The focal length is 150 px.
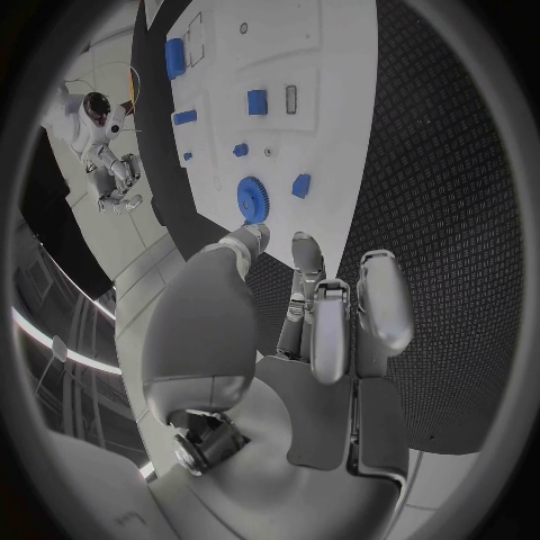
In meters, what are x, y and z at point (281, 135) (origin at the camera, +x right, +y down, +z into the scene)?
(0.010, -0.126, 0.148)

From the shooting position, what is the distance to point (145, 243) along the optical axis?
1547mm

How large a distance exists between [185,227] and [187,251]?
7.14 inches

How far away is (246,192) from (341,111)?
14.5 cm

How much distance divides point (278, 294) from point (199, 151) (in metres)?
0.284

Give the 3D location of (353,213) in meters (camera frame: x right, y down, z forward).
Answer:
(0.089, -0.052, 0.148)

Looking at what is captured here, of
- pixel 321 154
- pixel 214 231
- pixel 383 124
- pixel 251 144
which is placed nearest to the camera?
pixel 383 124

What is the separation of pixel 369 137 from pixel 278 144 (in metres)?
0.102

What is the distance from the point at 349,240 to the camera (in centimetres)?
16.8

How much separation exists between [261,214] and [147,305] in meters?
2.071

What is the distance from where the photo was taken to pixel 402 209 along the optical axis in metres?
0.111

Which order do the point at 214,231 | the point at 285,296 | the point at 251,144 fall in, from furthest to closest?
the point at 214,231 > the point at 285,296 > the point at 251,144

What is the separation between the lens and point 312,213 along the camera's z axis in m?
0.183

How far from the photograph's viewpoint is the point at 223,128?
0.186 meters

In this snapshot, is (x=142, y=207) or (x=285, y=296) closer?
(x=285, y=296)

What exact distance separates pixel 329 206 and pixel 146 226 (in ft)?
6.884

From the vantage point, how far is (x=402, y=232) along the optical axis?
0.120m

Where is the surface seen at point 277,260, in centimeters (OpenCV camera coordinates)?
(0.8, -1.7, 27.6)

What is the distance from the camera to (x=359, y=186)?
0.129m

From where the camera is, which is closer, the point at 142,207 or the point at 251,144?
the point at 251,144

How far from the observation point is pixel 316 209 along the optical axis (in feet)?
0.579

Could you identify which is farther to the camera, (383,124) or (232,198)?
(232,198)

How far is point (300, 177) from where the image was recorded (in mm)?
152
